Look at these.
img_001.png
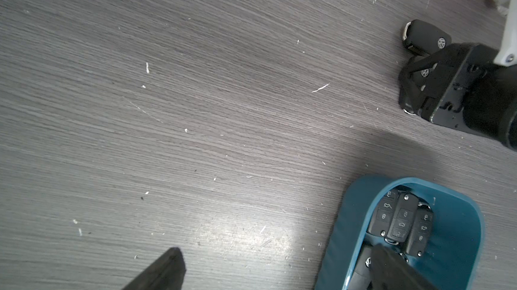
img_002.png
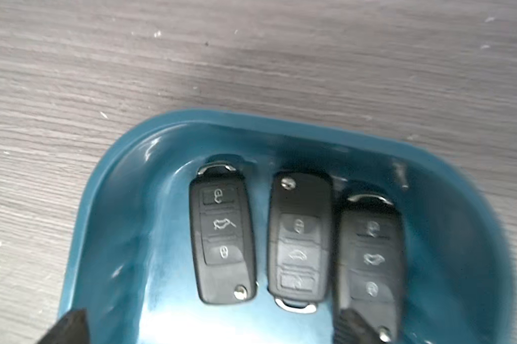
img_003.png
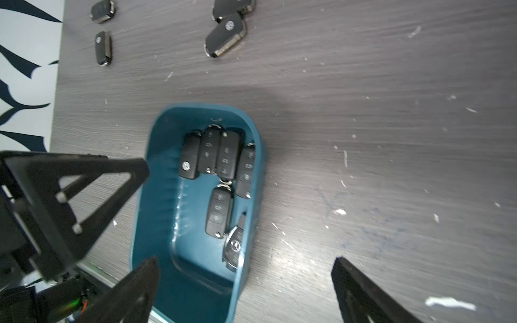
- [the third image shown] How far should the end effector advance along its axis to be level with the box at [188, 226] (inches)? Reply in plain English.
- 6.0 in more.
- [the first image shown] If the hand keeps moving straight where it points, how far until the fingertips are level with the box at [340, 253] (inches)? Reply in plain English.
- Close to 3.3 in.
